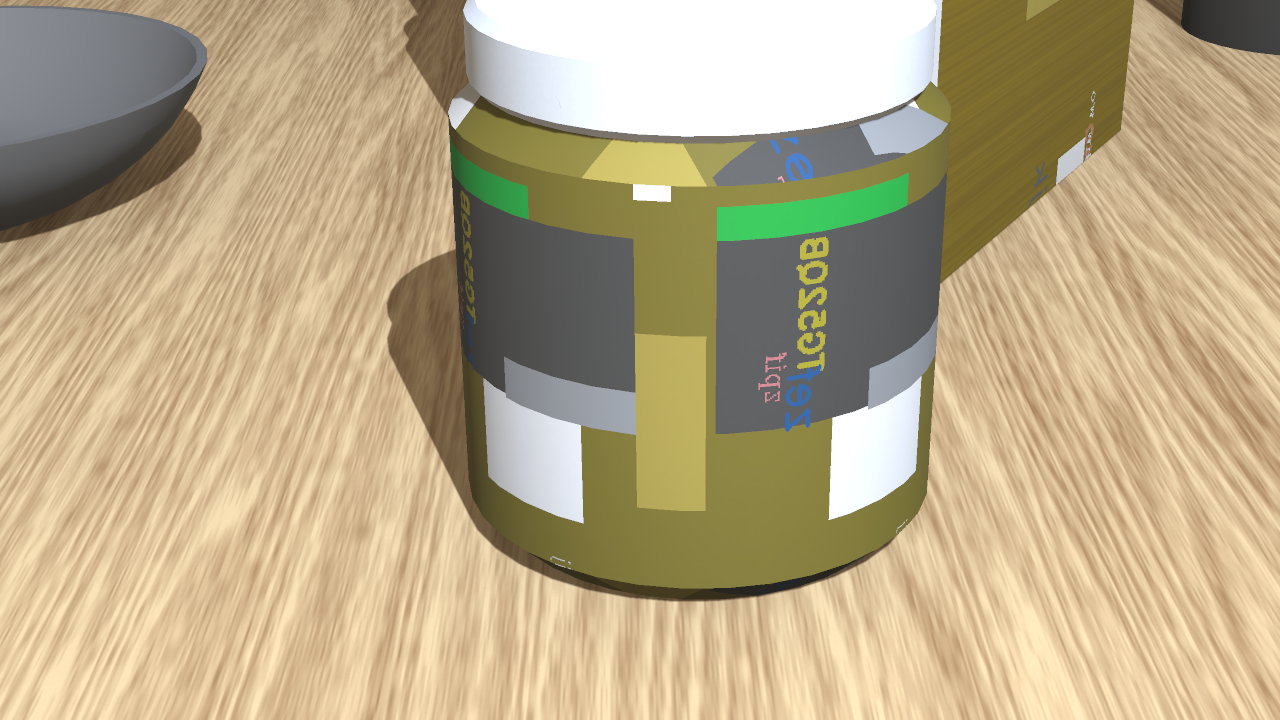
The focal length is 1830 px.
The point at 525,444 is at a depth of 12.5 inches.
The point at 119,7 and the jar @ 699,283 differ in depth, and the closer of them is the jar @ 699,283.
From the viewpoint of this photo, the point at 50,123 is 21.8 inches away.
The depth of the point at 775,478 is 12.1 inches.
Checking the point at 0,365 against the point at 652,255, the farther from the camera turns out to be the point at 0,365.
The distance from the jar @ 699,283 to the point at 50,123 is 13.0 inches.
Measured from the camera, the point at 1067,491 is 14.0 inches away.
